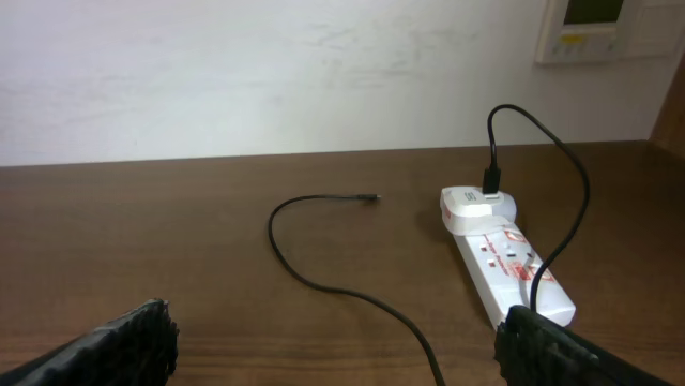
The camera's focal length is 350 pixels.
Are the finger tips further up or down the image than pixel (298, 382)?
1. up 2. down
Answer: 1. up
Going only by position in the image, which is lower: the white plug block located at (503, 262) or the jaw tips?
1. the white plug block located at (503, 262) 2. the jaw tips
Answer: 2. the jaw tips
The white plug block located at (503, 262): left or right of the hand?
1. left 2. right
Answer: 2. right
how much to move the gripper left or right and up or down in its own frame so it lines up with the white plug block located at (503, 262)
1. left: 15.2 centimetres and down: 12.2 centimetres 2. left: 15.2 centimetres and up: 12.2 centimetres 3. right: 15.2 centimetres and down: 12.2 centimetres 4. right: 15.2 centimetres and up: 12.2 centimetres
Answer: 3. right: 15.2 centimetres and down: 12.2 centimetres
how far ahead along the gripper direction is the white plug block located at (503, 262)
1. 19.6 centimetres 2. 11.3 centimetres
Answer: 1. 19.6 centimetres
